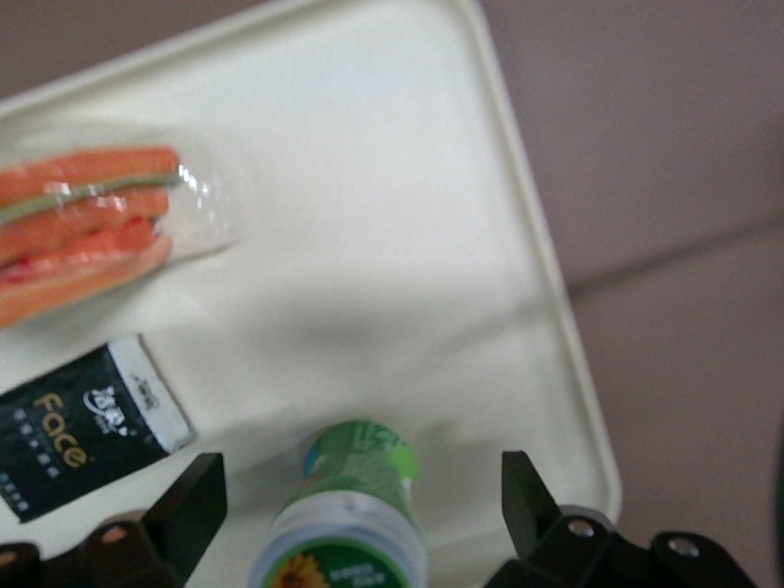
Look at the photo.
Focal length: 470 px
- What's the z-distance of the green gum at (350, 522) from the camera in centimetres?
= 12.5
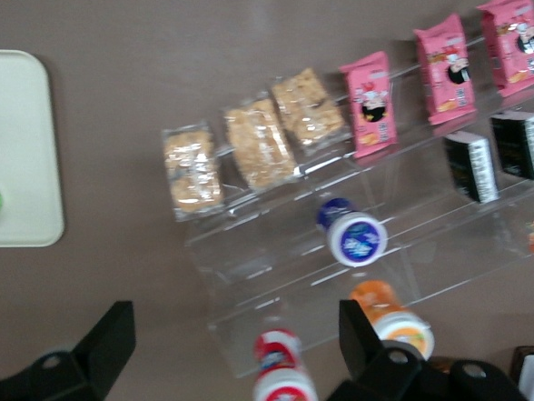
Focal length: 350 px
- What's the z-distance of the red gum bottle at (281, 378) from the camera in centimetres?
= 32.0
